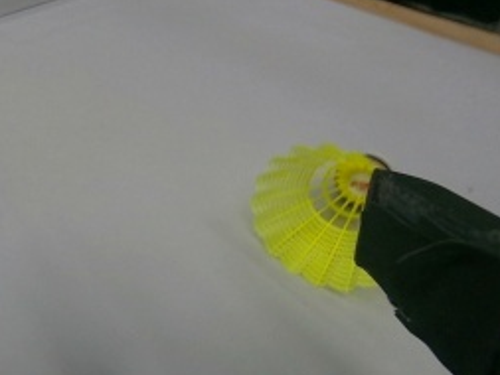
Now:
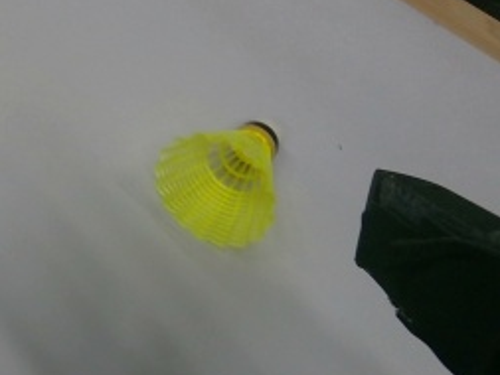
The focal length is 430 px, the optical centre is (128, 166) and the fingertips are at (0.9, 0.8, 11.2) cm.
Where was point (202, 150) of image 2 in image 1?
[303, 186]
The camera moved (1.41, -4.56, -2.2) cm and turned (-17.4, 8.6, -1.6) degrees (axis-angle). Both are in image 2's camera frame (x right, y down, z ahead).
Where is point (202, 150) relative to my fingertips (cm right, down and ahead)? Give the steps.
In image 1: (303, 186)
Lens distortion: small
Corrected for the turn = (303, 186) rotated by (17.4, -8.6, 1.6) degrees = (236, 59)
Disparity in y = 59 - 150 = -91 px
Pixels from centre = 59 - 166 = -107 px
Depth = (focal length * move down - pixels from centre * move ahead) / disparity = (430 * (-4.56) - (-107) * (-2.2)) / (-91) = (-1960.8 - 235.4) / (-91) = -2196.2 / (-91) = 24.1 cm
Right of the camera = (x - centre x) * depth / focal length = (202 - 128) * 24.1 / 430 = 4.1 cm
Down from the camera = (y - centre y) * depth / focal length = (150 - 166) * 24.1 / 430 = -0.9 cm
Offset = (right, down, depth) - fingertips = (4.1, -0.9, 24.1) - (0.9, 0.8, 11.2) = (3.2, -1.7, 12.9) cm
Would closing now pinch that exact spot? no
